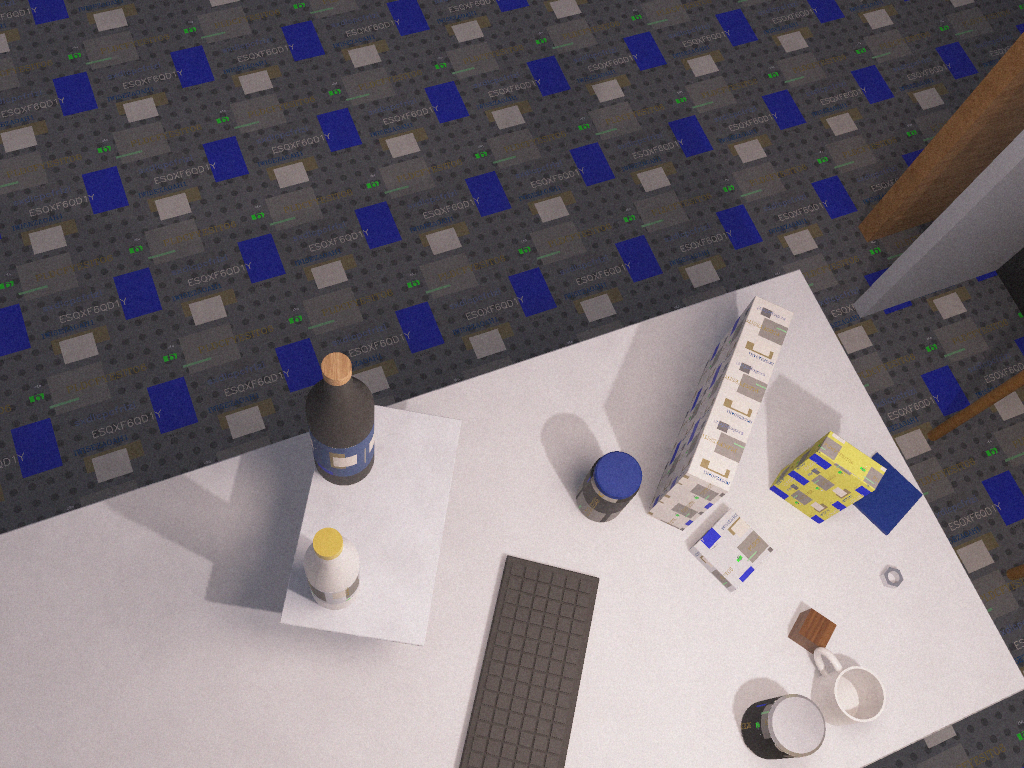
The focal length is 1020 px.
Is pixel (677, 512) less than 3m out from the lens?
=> yes
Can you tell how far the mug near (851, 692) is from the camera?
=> approximately 1.38m
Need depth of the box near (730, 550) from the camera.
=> approximately 1.41m
